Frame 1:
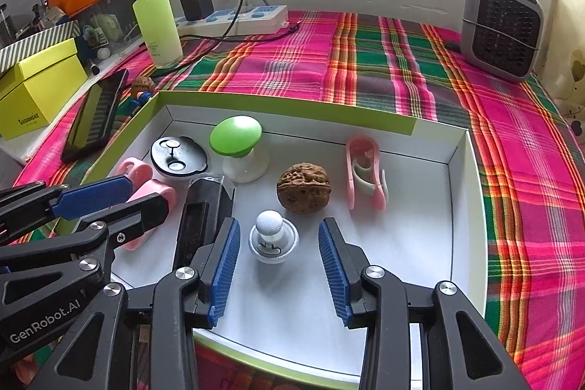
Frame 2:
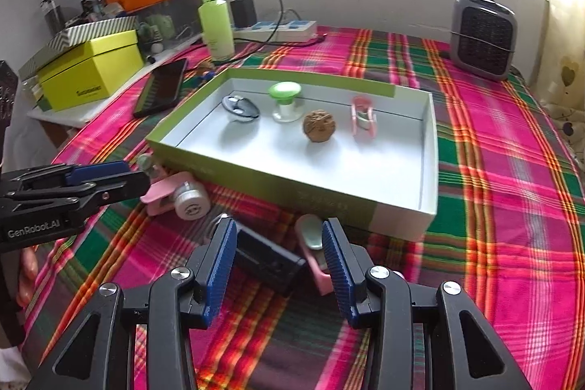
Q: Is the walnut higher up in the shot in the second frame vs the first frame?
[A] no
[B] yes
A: B
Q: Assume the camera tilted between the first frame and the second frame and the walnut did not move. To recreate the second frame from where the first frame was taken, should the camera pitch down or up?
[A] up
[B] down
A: B
